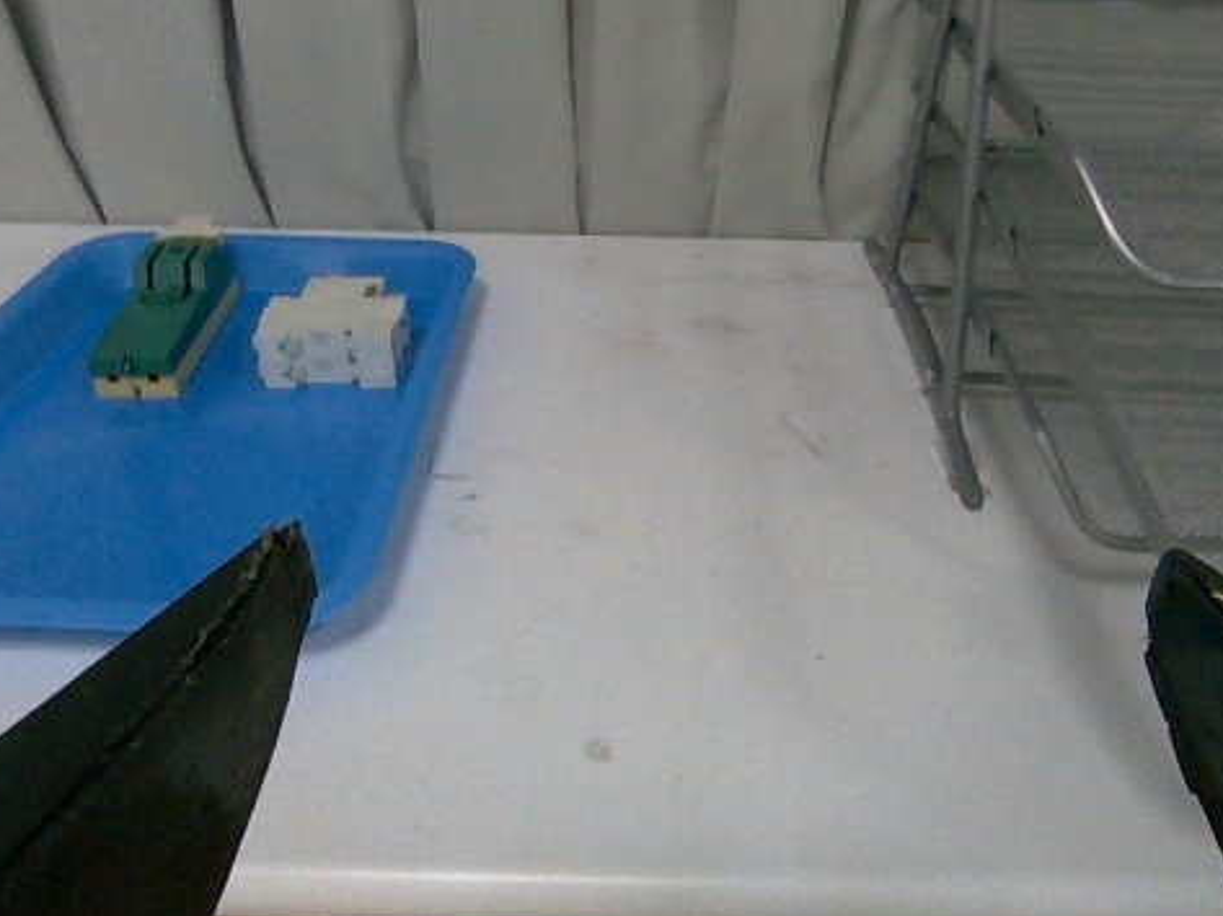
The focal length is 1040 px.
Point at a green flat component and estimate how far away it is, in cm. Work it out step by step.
Location: (164, 322)
Opposite edges: (126, 299), (211, 343)
Size in the image = sqrt((211 - 126)^2 + (343 - 299)^2) = 96 px
True size: about 5.7 cm
Depth = focal length * true size / size in the image = 1040 * 5.7 / 96 = 61.8 cm
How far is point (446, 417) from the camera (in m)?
0.566
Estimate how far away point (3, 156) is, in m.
0.719
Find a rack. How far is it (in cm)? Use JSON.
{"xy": [970, 205], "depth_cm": 52.1}
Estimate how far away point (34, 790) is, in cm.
6.5
